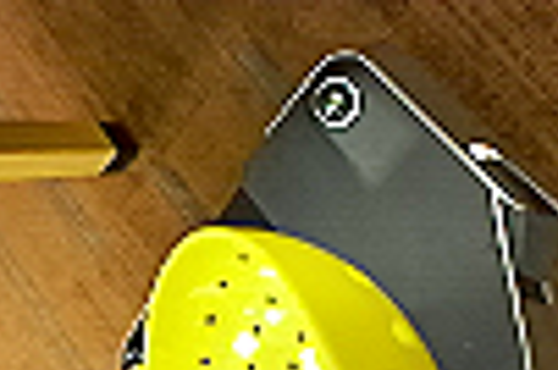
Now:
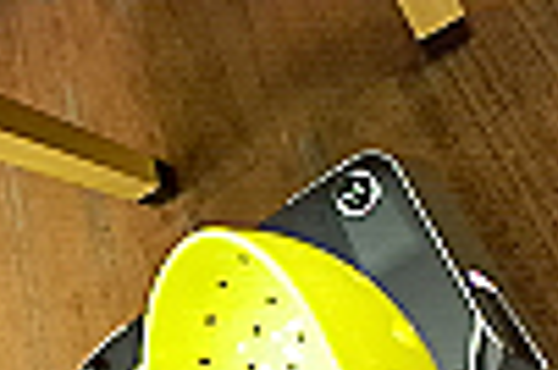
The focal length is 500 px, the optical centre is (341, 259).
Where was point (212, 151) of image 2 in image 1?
[156, 95]
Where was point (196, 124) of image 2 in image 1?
[126, 71]
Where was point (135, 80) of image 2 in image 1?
[39, 42]
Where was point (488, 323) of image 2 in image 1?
[504, 190]
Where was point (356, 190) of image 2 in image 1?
[335, 100]
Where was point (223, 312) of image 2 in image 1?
moved
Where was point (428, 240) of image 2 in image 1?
[423, 124]
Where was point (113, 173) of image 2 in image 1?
[66, 156]
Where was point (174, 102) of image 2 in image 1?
[91, 55]
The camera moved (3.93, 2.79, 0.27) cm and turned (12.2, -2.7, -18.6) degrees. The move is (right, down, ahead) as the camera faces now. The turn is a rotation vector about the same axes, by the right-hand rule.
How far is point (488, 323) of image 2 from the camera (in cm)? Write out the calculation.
In image 1: (504, 190)
Lens distortion: small
With the camera's turn undone = (504, 190) rotated by (-12.2, 2.7, 18.6) degrees = (528, 356)
Disparity in x = 528 - 488 = 40 px
Pixels from centre = 528 - 341 = 187 px
Depth = (focal length * move right - pixels from centre * move ahead) / disparity = (500 * 3.93 - 187 * 0.27) / 40 = (1965 - 50.49) / 40 = 1914.51 / 40 = 47.9 cm
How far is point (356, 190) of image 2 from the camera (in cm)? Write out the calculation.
In image 1: (335, 100)
Lens distortion: small
With the camera's turn undone = (335, 100) rotated by (-12.2, 2.7, 18.6) degrees = (390, 219)
Disparity in x = 390 - 356 = 34 px
Pixels from centre = 390 - 341 = 49 px
Depth = (focal length * move right - pixels from centre * move ahead) / disparity = (500 * 3.93 - 49 * 0.27) / 34 = (1965 - 13.23) / 34 = 1951.77 / 34 = 57.4 cm
